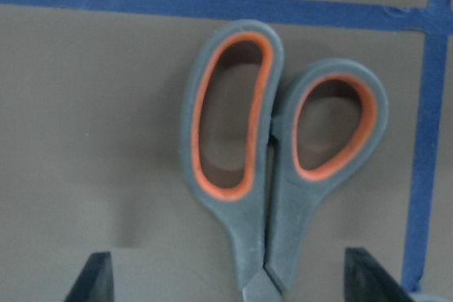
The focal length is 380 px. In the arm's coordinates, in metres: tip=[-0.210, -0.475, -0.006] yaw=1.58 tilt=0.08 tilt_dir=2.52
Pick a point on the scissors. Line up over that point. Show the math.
Scissors: at (265, 239)
Where the gripper would land: (225, 259)
Offset right in the image: about 0.016 m
Offset up in the image: about 0.010 m
Image right, in the arm's axes = (cos(yaw), sin(yaw)) = (cos(1.58), sin(1.58)) = (-0.009, 1.000)
Image up, in the arm's axes = (-sin(yaw), cos(yaw)) = (-1.000, -0.009)
Move = offset right * image right + offset up * image up = 0.016 * (-0.009, 1.000) + 0.010 * (-1.000, -0.009) = (-0.010, 0.016) m
Target = tip + move = (-0.210, -0.475) + (-0.010, 0.016) = (-0.220, -0.459) m
Length of the move = sqrt((-0.010)^2 + 0.016^2) = 0.019 m
Already lined up (within 0.02 m)? 0.019 < 0.02, so yes
